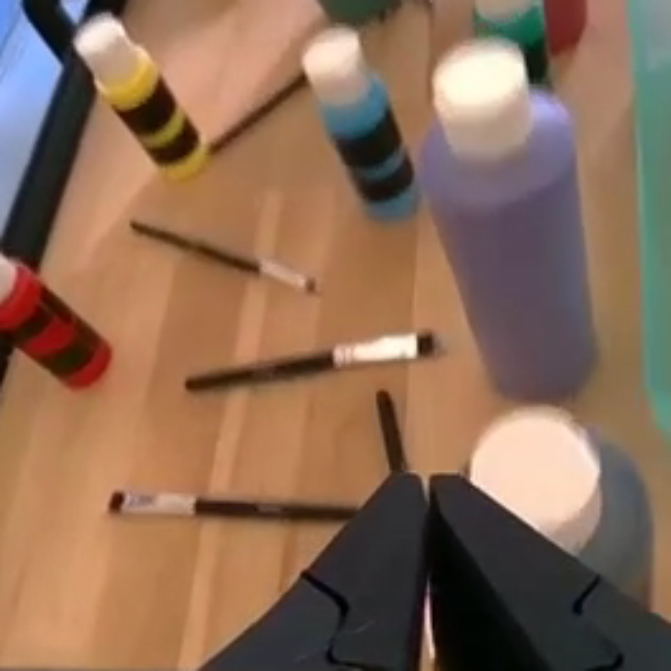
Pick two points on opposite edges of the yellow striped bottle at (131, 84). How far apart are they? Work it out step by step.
Physical span ≈ 10.3 cm
Edges: (88, 20), (191, 174)
Span in the image = √((191 − 88)² + (174 − 20)²) = 185 px
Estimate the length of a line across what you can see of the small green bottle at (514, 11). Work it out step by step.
Physical span ≈ 3.1 cm
Edges: (475, 15), (543, 9)
Span in the image = √((543 − 475)² + (15 − 9)²) = 68 px
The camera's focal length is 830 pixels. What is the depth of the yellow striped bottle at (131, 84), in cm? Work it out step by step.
Distance = focal length × physical span / span in the image = 830 × 10.3 / 185 = 46.2 cm
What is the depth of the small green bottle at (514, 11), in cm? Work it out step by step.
Distance = focal length × physical span / span in the image = 830 × 3.1 / 68 = 37.8 cm
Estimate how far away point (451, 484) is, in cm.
10.1
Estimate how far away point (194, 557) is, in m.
0.377
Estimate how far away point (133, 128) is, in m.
0.470
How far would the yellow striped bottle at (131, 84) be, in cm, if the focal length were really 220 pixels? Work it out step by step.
Distance = focal length × physical span / span in the image = 220 × 10.3 / 185 = 12.2 cm
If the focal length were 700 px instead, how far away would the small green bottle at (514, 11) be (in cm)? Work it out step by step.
Distance = focal length × physical span / span in the image = 700 × 3.1 / 68 = 31.9 cm
